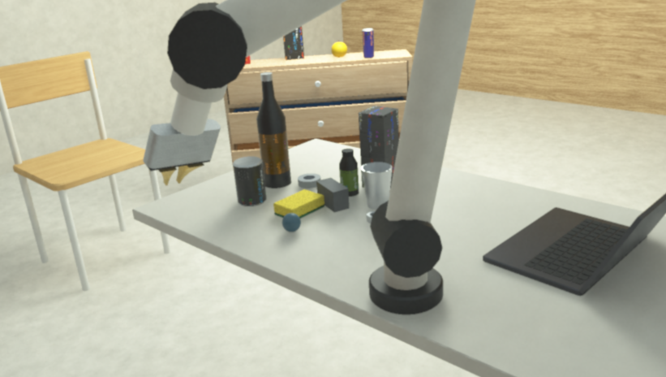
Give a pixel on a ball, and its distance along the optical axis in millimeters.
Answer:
(291, 222), 1362 millimeters

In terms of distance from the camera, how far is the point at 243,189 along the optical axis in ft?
4.98

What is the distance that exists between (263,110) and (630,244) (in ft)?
2.99

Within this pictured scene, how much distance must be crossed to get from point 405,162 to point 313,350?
1.17 meters

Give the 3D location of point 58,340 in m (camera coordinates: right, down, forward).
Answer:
(-0.959, 0.530, 2.134)

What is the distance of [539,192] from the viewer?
1.50 meters

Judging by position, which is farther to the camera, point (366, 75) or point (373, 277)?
point (366, 75)

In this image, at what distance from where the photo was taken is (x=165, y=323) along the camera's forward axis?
218.9 cm

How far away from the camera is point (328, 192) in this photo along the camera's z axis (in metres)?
1.47

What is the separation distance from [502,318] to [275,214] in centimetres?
63.7

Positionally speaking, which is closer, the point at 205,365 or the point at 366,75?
the point at 205,365

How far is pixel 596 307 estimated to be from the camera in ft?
3.42

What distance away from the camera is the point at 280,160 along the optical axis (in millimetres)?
1613

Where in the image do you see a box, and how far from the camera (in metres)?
(379,136), 1.518 metres

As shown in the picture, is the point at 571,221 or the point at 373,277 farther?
the point at 571,221

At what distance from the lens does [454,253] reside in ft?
4.10

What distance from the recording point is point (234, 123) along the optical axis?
2.88m

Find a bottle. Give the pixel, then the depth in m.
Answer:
(349, 171), 1.530 m

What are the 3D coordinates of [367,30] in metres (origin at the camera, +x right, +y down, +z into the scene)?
(0.163, -0.739, 2.865)

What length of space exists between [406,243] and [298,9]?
0.42 metres
